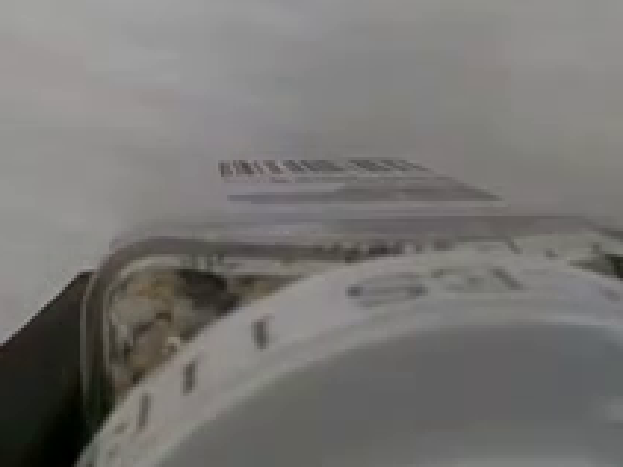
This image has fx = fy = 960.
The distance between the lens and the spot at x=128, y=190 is 17.1 cm.
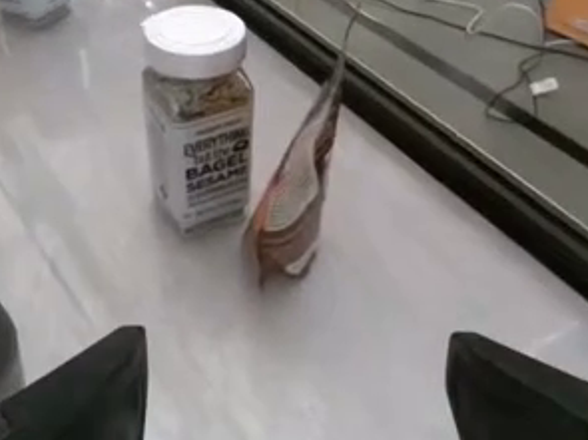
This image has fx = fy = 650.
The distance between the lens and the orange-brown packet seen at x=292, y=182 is 29.1 cm.
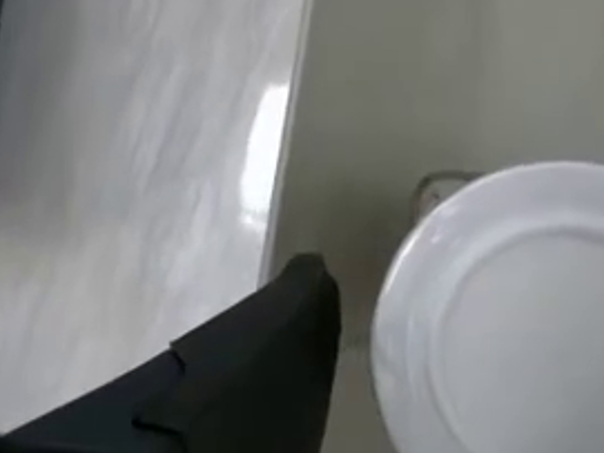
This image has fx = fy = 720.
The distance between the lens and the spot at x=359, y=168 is 16.8 cm.
